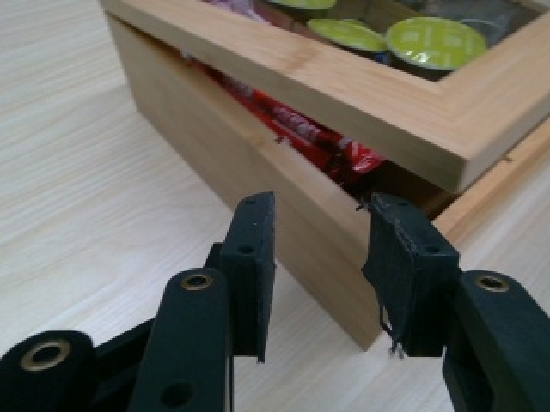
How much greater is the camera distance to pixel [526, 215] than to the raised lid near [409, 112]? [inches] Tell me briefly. Around 4.4 inches, I think.
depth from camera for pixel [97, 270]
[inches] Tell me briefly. About 8.1 inches.
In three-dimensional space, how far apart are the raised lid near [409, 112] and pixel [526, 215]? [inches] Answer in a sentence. That's roughly 6.6 inches.
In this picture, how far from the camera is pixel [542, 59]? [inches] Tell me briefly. Roughly 5.2 inches.
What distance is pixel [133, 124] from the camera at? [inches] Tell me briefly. Looks like 10.8 inches.
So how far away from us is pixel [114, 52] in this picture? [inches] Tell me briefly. Estimated at 12.9 inches.
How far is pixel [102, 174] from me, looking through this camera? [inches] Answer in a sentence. I'd estimate 9.7 inches.
